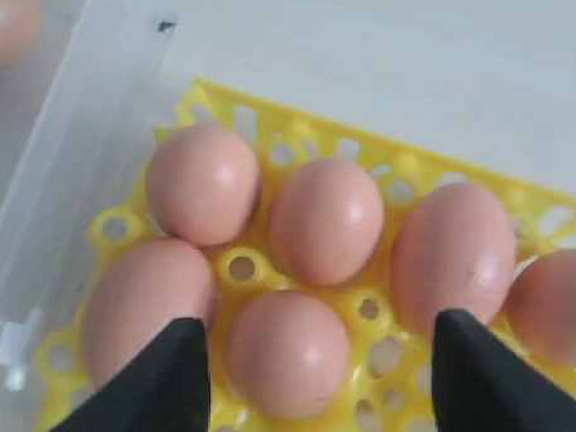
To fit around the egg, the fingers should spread 1.6 in.
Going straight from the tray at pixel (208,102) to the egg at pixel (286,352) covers 4.7 in.
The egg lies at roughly 7.5 in from the camera.
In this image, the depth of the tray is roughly 10.4 in.
